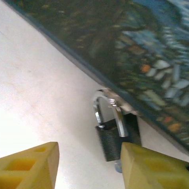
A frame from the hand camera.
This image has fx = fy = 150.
jaw tip to the hanging padlock at (x=114, y=143) distance: 0.02m
